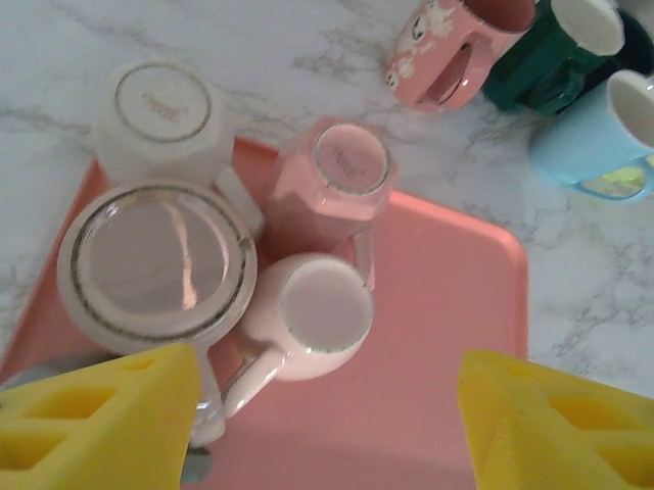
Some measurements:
> how much to move the arm left or right and up or down so it lines up with the pink tray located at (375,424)
Measure in centimetres.
right 3.5 and down 19.5
> Would the gripper still be short of the pink tray after advancing 7 cm in the direction it points? Return a boolean.
True
> The light blue mug — depth, in centimetres? Leave out the unit.
35.9
> side-to-side offset of the light blue mug from fingertips
Measure in centimetres.
right 24.6
